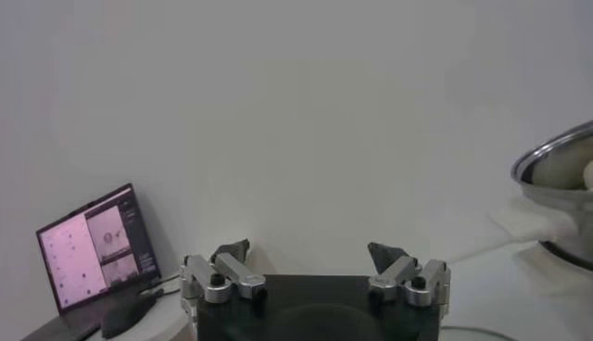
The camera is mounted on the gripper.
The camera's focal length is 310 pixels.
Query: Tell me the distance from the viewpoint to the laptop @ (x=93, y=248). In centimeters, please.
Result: Approx. 81.6 centimeters
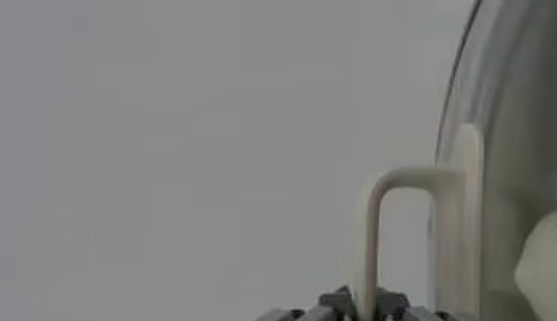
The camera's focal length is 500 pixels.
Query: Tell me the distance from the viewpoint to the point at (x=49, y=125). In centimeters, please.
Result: Approx. 51.4 centimeters
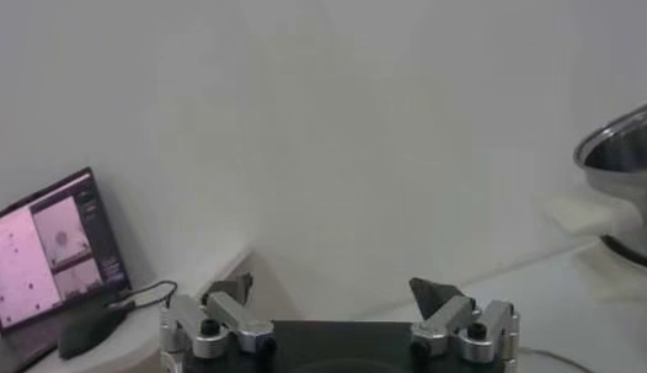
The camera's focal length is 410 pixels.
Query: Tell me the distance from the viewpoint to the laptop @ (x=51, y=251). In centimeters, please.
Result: Approx. 81.9 centimeters
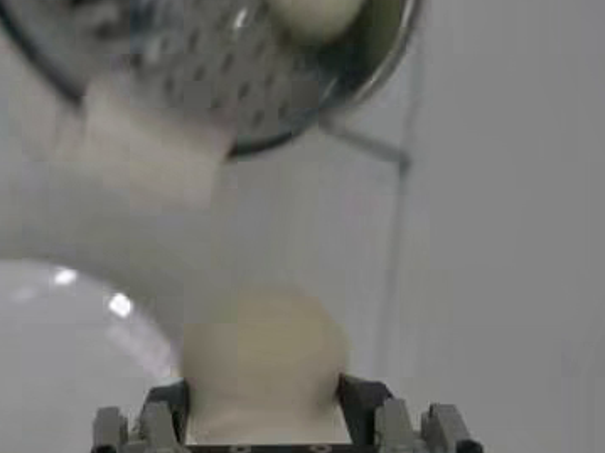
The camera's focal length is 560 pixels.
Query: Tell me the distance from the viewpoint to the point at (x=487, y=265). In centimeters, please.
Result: Approx. 59.7 centimeters
